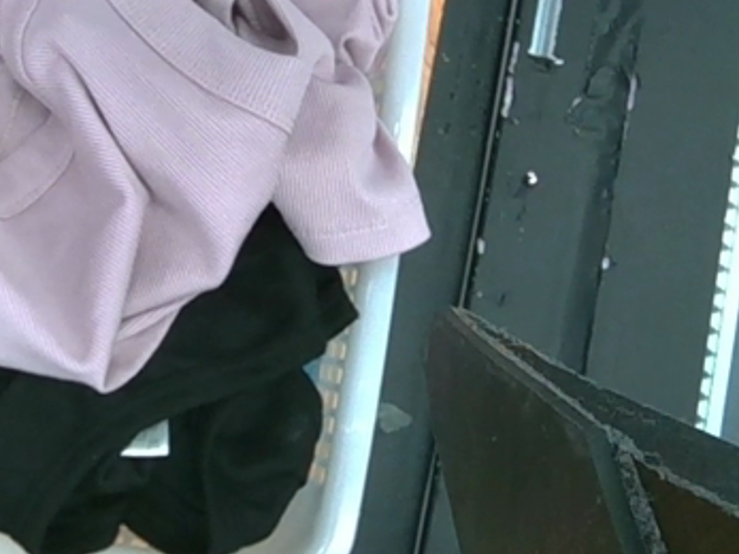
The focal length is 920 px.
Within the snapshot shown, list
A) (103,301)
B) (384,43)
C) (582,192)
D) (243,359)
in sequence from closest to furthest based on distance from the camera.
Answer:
(103,301) → (243,359) → (384,43) → (582,192)

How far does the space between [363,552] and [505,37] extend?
0.279 m

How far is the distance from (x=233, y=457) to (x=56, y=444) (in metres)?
0.069

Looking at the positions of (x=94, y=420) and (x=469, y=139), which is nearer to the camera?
(x=94, y=420)

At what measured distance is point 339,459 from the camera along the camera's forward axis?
374 mm

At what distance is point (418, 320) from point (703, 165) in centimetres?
16.3

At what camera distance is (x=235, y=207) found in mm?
321

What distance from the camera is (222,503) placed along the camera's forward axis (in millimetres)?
356

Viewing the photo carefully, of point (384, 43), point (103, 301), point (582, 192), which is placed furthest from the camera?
point (582, 192)

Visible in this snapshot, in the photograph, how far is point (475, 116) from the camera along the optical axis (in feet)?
1.659

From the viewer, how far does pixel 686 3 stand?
0.511m

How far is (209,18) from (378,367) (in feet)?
0.499

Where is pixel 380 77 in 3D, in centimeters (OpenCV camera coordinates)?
(0.3, -8.1, 38.1)

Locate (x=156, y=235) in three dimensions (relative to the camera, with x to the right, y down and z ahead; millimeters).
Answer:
(-75, -14, 318)

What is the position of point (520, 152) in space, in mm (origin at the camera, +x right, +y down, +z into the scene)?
(75, -65, 499)

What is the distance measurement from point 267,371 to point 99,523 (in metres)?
0.085

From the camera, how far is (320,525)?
1.221 feet

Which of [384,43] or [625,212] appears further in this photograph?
[625,212]

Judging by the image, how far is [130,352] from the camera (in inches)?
12.65

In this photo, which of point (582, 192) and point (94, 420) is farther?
point (582, 192)

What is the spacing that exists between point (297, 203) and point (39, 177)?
0.326ft

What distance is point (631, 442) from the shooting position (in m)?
0.099

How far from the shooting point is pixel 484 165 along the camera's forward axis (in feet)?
1.648
